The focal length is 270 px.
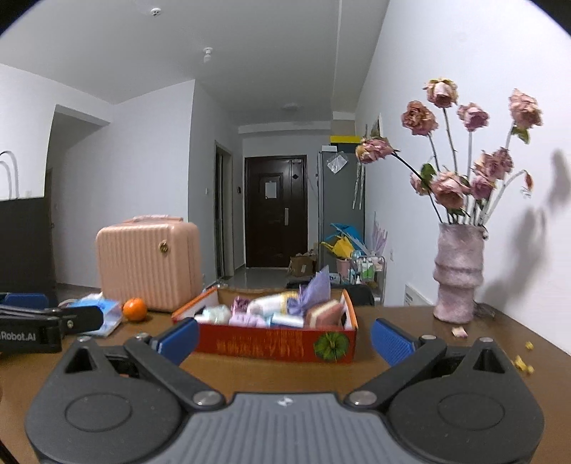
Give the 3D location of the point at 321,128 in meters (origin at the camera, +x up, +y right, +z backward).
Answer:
(2.300, 0.629, -4.317)

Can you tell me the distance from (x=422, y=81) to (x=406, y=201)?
0.779 m

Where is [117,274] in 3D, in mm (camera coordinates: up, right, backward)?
(-47, -473, -636)

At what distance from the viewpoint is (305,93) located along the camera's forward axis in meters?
3.152

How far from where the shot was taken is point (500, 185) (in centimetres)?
57.0

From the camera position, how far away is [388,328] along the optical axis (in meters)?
0.117

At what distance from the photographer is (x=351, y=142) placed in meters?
3.017

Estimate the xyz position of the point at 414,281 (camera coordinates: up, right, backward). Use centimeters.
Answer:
(-14.0, 74.7, -142.7)

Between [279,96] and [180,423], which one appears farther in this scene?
[279,96]

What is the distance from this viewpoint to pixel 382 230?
2226 mm

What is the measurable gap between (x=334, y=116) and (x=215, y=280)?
2.990 metres

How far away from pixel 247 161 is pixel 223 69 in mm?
2436

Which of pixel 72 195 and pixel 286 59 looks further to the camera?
pixel 72 195

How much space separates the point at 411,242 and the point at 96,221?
3674mm

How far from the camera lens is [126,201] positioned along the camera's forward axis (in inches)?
112.03

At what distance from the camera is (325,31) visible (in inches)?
68.42

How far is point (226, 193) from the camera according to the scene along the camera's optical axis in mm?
4128

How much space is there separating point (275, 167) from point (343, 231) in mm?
2677

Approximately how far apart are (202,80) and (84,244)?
2.773 metres

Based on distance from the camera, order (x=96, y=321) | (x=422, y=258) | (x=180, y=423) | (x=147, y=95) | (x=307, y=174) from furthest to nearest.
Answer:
(x=307, y=174) > (x=147, y=95) > (x=422, y=258) > (x=96, y=321) > (x=180, y=423)

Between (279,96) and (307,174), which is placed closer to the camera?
(279,96)

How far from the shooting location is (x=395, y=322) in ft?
1.918

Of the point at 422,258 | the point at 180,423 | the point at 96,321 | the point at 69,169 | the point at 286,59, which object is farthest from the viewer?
the point at 69,169
